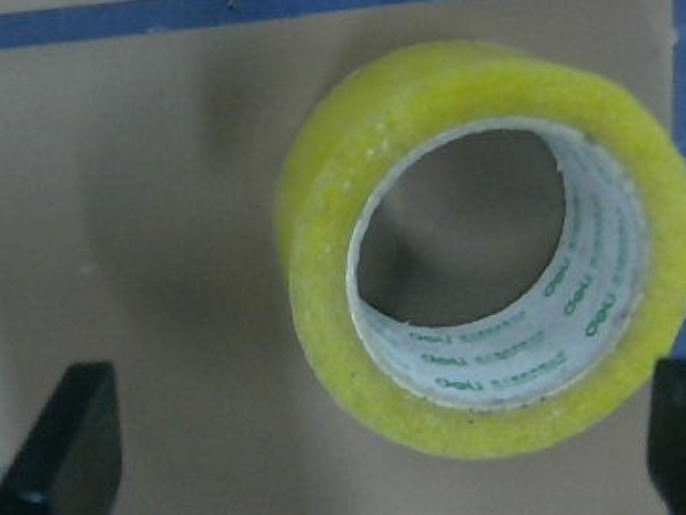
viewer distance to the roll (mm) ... 245
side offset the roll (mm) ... 37 to the right
